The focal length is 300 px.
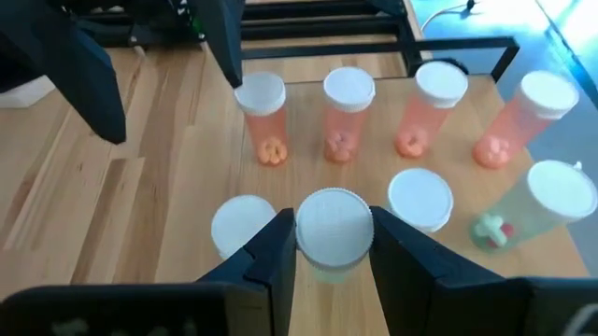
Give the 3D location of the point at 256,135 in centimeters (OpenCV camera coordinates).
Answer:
(-2.8, -1.9, 17.7)

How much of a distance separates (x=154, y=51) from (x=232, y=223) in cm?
48.2

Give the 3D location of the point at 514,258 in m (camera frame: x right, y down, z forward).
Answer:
(0.119, 0.051, 0.169)

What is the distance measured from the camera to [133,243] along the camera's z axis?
330 millimetres

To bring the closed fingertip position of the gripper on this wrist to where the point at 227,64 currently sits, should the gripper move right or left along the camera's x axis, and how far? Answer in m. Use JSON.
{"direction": "left", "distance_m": 0.042}

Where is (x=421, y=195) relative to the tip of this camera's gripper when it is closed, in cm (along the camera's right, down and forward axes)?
(3.8, -0.7, 1.5)

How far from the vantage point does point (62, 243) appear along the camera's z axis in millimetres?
332

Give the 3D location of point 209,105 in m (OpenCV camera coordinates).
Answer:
(-0.135, -0.089, 0.429)

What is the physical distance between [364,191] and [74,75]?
0.535 ft

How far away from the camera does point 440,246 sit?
0.240 feet

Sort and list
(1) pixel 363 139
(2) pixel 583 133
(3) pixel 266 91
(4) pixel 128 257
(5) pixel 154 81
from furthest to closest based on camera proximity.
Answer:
(2) pixel 583 133 > (5) pixel 154 81 > (4) pixel 128 257 > (1) pixel 363 139 > (3) pixel 266 91

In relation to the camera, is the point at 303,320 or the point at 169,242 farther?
the point at 169,242

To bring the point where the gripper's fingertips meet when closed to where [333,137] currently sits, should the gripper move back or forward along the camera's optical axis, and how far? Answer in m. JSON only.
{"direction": "forward", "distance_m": 0.077}

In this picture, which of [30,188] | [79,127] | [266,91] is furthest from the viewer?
[79,127]

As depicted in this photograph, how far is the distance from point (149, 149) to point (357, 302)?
0.34 m

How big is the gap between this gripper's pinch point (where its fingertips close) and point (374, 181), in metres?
0.10

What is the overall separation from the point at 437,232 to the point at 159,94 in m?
0.42

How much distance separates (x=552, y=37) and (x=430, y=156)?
7.539 ft

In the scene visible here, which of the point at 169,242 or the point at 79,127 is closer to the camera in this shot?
the point at 169,242

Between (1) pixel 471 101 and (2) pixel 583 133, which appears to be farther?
(2) pixel 583 133

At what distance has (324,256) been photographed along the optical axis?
0.299 ft

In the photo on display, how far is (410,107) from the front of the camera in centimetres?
17.6

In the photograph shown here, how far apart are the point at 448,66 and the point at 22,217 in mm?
461

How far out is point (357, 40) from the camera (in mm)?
495

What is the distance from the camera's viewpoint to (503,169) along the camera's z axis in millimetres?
198

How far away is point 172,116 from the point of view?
42.1 centimetres

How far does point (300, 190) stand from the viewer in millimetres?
193
